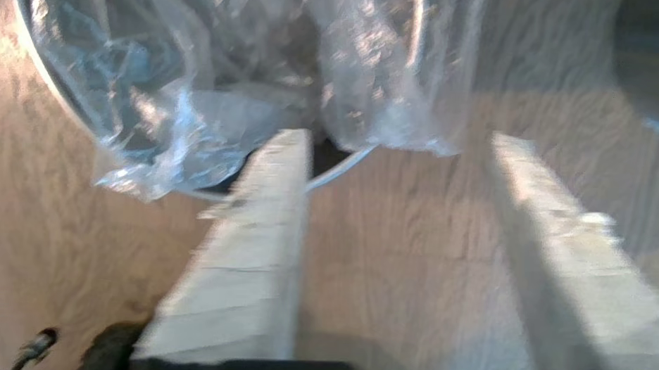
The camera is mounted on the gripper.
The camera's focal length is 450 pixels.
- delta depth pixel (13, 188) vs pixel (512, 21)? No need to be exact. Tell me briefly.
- Approximately 25 centimeters.
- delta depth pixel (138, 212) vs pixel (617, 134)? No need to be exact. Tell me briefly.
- Approximately 19 centimeters.
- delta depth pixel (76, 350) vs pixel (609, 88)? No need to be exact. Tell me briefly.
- Approximately 34 centimeters.
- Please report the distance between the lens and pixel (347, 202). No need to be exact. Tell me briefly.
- That's 57 centimeters.
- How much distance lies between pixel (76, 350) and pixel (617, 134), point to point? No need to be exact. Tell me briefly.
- Roughly 87 centimeters.
